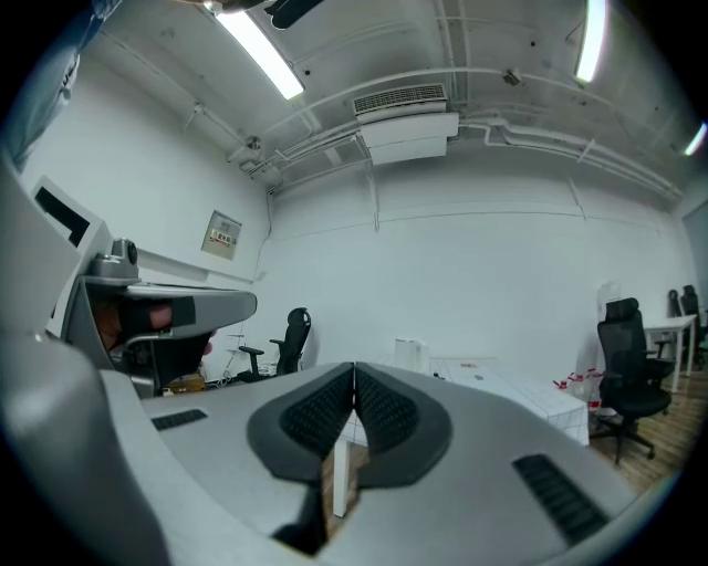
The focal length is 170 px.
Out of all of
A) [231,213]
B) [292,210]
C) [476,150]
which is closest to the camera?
[476,150]

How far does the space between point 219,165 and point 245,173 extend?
1.297ft

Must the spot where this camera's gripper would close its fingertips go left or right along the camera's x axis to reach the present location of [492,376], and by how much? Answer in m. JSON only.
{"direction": "right", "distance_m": 0.774}

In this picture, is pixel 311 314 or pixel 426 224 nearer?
pixel 426 224

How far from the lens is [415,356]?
1.908ft

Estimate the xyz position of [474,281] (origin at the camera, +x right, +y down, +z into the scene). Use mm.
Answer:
(1021, -1, 1247)

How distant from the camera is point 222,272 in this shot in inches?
67.78

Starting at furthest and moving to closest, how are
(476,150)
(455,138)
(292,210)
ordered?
(292,210) → (476,150) → (455,138)

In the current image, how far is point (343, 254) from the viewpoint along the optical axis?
1773 mm

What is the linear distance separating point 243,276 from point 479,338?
267.3 centimetres

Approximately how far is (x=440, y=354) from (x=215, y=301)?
1.525m

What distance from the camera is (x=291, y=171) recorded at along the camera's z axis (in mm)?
2125

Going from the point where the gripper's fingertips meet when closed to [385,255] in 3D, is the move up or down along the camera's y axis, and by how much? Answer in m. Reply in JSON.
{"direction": "up", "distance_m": 0.303}

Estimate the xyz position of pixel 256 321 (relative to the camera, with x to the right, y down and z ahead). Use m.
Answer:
(-1.372, 0.554, 2.101)

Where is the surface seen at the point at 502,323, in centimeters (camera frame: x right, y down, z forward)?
(122.5, 34.6, 108.9)

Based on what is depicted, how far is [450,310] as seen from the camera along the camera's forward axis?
4.206 ft

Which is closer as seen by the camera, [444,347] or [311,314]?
[444,347]

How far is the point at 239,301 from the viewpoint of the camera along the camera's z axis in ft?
0.416

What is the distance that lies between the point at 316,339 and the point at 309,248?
3.532 feet

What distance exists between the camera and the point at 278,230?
7.448ft

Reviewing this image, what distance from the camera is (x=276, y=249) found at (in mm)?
2204

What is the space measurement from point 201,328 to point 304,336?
5.210 ft

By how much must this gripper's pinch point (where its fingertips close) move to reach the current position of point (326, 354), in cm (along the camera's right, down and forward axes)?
(-27.5, 69.5, 151.0)

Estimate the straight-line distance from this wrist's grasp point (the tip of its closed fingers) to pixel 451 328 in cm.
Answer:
144.7

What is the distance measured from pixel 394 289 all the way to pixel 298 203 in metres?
1.839

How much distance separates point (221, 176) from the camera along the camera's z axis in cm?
158.5

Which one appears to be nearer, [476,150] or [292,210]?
[476,150]
